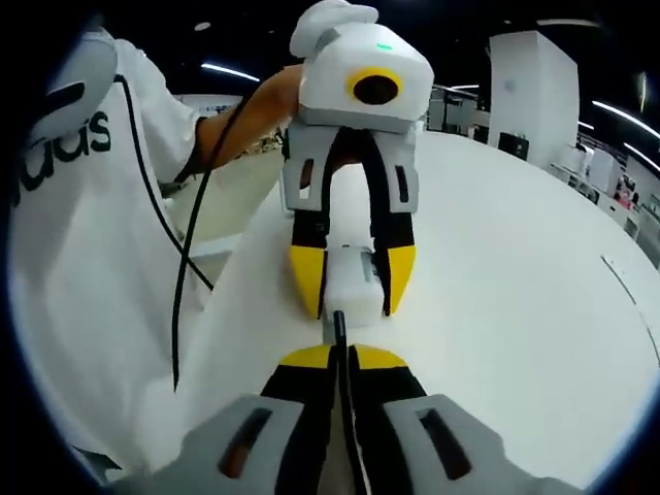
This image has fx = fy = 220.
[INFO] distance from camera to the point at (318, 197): 0.130 metres
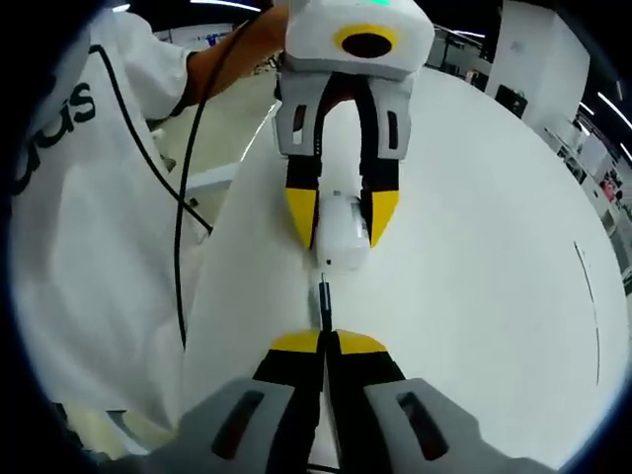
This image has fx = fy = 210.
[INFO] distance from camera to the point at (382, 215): 0.147 metres
